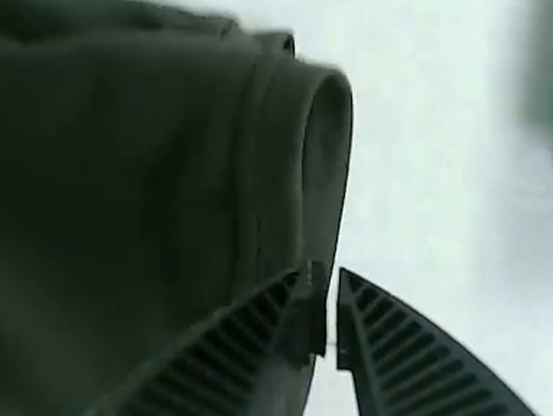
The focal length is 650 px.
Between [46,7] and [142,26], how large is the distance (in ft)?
0.09

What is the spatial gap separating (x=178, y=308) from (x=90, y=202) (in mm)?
39

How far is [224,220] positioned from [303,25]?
0.07 meters

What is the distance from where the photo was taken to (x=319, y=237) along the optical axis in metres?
0.19

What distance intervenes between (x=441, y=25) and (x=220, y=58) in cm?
7.1

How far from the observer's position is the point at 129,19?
196 mm

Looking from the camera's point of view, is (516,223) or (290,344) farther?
(516,223)

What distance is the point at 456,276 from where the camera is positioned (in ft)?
0.64

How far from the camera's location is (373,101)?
200 mm

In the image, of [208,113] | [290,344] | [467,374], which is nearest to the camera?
[467,374]

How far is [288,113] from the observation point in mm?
177

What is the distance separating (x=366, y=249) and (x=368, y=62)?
5.8 cm

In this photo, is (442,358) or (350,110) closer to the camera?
(442,358)

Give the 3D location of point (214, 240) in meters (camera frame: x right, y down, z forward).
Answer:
(-0.017, 0.009, 0.188)

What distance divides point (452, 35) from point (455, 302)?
0.275ft

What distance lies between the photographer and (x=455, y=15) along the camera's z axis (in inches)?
7.86

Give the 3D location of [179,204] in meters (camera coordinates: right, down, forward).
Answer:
(-0.027, -0.001, 0.189)

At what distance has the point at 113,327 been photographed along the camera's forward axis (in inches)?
7.62

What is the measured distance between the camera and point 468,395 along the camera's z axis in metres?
0.09

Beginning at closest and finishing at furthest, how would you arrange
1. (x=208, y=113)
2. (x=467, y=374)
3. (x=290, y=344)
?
(x=467, y=374), (x=290, y=344), (x=208, y=113)

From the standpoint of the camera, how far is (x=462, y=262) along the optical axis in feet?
0.64

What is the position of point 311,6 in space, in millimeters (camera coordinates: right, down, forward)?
(11, -63, 203)

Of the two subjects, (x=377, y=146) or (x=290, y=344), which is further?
(x=377, y=146)
